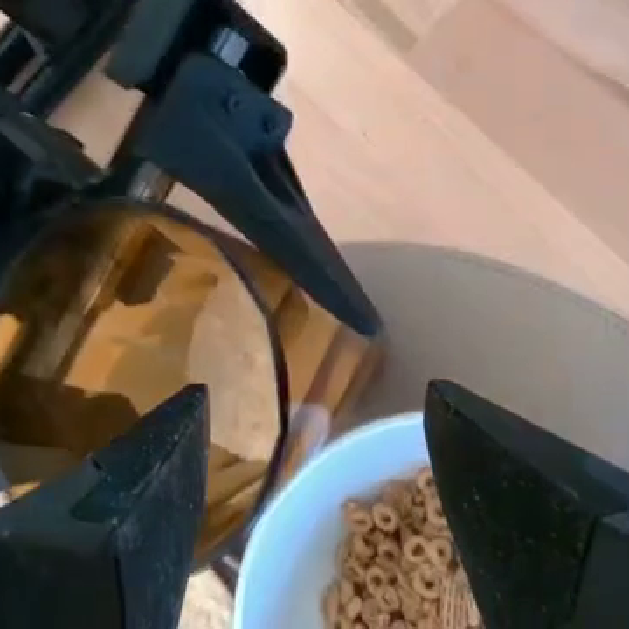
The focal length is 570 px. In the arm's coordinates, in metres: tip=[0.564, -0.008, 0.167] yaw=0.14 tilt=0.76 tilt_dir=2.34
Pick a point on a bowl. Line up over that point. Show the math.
Bowl: pixel (378, 453)
Where the gripper would land: (463, 427)
Error right in the image ≈ -0.023 m
Error up in the image ≈ -0.011 m
Image right, in the arm's axes = (cos(yaw), sin(yaw)) = (cos(0.14), sin(0.14)) = (0.990, 0.140)
Image up, in the arm's axes = (-sin(yaw), cos(yaw)) = (-0.140, 0.990)
Move = error right × image right + error up × image up = -0.023 × (0.990, 0.140) + (-0.011) × (-0.140, 0.990) = (-0.021, -0.014) m
Goal = tip + move = (0.564, -0.008) + (-0.021, -0.014) = (0.543, -0.022) m
Length of the move = √((-0.021)² + (-0.014)²) = 0.025 m
Lined up before moving (within 0.02 m)? 0.025 ≥ 0.02, so no
